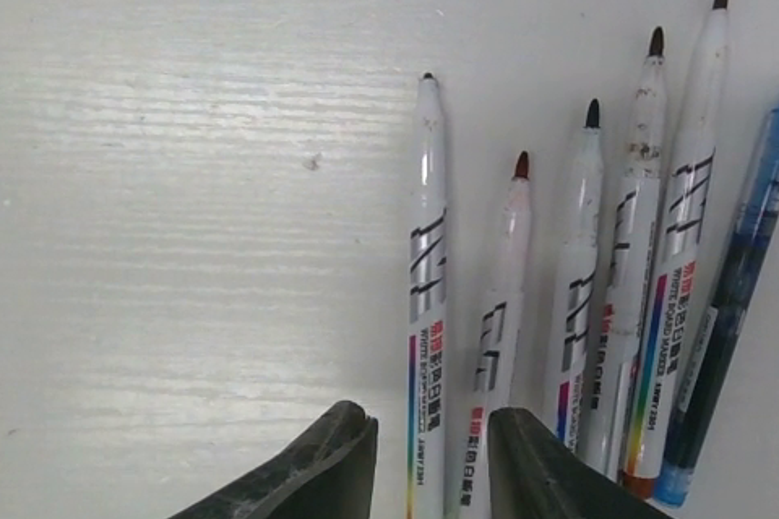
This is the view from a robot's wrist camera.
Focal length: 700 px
The sideways correction needed to align the end effector with the blue-capped pen located at x=773, y=164 is 8.8 centimeters to the right.
The lateral offset of the slim pen located at x=692, y=151 from the gripper fingertips is 6.6 centimeters to the right.
Along the camera's viewing axis, the slim pen located at x=692, y=151 is 17.7 centimeters out.
Depth-wise, along the approach, the white pen located at x=500, y=318 lies in front of the fingers by 4.3 centimeters.
For the fingertips to be even with the blue-capped pen located at x=773, y=164, the arm must advance 6.6 centimeters.
The left/right displacement of the white pen located at x=500, y=318 relative to the tool tip is 1.9 centimeters to the right.
